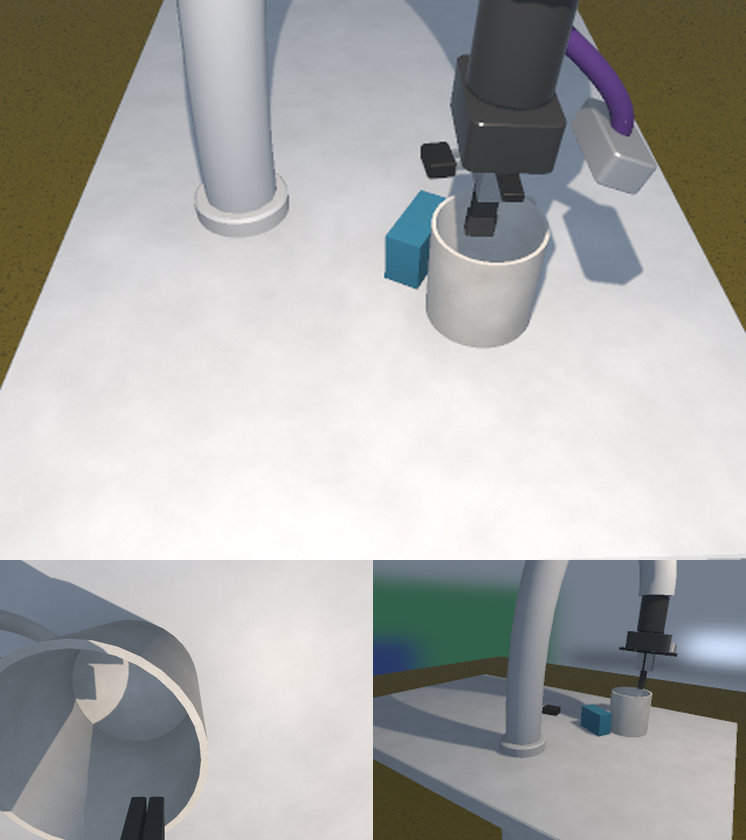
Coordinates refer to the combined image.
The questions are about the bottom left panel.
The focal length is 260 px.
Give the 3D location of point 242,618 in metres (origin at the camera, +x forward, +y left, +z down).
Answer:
(0.166, -0.036, -0.052)

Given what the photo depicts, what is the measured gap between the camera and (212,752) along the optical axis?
201 millimetres

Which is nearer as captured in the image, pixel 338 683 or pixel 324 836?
pixel 338 683

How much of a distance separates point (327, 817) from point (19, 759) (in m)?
0.238

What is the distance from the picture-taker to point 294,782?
0.694 ft

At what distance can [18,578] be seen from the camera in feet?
0.517

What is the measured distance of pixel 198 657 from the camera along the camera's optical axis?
175mm

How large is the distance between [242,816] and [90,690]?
0.536 ft

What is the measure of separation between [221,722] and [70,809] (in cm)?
11.3

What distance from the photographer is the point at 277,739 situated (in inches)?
7.77

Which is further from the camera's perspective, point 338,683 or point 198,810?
point 198,810

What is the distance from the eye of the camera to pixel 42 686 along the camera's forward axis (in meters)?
0.136

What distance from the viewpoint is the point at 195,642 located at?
17.2 cm

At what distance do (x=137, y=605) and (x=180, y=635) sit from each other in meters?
0.033

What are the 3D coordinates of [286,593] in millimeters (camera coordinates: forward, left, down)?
(161, -62, -66)

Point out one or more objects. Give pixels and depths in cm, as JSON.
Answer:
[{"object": "mug", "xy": [97, 728], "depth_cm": 18.9}]

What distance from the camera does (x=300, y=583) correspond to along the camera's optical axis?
159 millimetres
